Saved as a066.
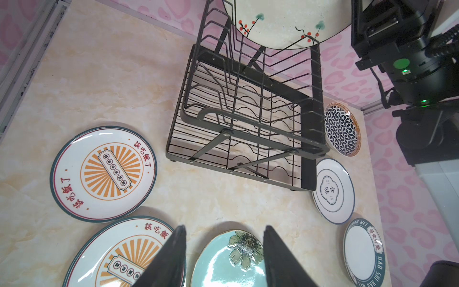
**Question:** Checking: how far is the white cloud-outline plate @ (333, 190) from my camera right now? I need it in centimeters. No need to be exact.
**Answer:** about 55 cm

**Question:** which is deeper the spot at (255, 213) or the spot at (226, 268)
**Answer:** the spot at (255, 213)

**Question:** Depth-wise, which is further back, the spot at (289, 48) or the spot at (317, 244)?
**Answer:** the spot at (317, 244)

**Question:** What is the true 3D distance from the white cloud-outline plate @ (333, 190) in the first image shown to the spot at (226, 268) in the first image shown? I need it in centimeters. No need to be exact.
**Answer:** about 43 cm

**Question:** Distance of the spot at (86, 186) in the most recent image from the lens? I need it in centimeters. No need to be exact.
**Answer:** about 31 cm

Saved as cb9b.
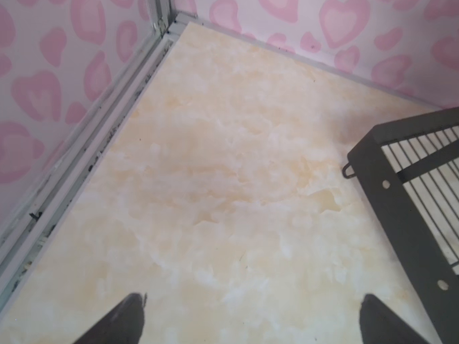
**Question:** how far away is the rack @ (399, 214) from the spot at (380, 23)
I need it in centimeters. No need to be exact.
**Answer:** about 28 cm

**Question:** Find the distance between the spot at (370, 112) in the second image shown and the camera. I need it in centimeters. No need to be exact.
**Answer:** about 34 cm

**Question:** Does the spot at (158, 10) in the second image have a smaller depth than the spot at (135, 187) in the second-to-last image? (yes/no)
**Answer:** no

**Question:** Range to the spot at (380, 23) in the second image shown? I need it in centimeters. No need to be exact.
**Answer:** about 33 cm

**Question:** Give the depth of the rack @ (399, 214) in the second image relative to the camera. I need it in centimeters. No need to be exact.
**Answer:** about 21 cm

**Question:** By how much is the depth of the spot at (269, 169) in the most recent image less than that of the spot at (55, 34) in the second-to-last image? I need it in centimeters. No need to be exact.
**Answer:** 8 cm

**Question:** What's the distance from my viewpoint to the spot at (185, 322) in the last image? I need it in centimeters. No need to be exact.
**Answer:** about 21 cm

